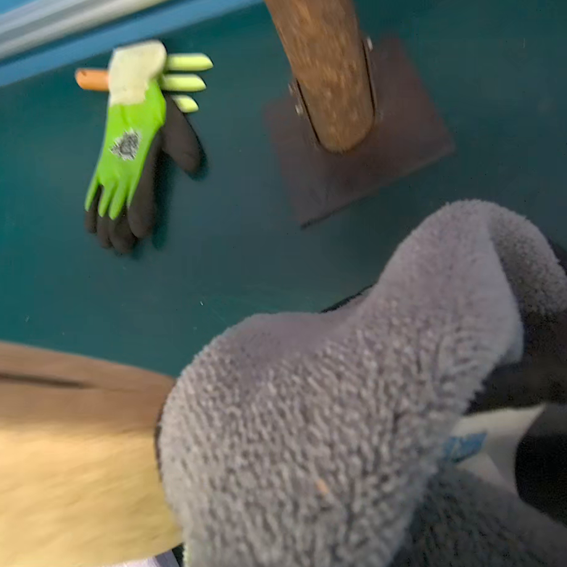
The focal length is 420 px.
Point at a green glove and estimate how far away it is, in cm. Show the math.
Location: (147, 129)
Opposite edges: (130, 251), (165, 54)
Size in the image = √((165 − 130)² + (251 − 54)²) = 200 px
Actual size ≈ 23.3 cm
Depth = focal length × actual size ÷ size in the image = 420 × 23.3 ÷ 200 = 48.9 cm
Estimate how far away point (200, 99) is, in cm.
48.5
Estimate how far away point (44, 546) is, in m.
0.101
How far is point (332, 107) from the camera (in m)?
0.333
